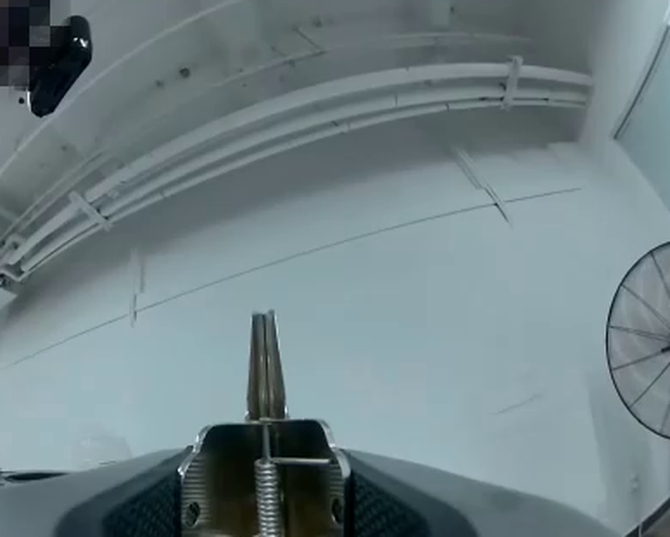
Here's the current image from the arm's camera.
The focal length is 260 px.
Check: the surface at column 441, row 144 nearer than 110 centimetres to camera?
No.

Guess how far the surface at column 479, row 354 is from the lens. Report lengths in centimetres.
Roughly 113.7 centimetres from the viewpoint.

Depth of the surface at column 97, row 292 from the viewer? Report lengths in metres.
1.532 metres from the camera.

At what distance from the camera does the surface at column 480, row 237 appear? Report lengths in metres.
1.449 metres from the camera.

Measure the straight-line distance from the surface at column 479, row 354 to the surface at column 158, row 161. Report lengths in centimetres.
My estimate is 193.7 centimetres.

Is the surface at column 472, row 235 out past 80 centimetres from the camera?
Yes.

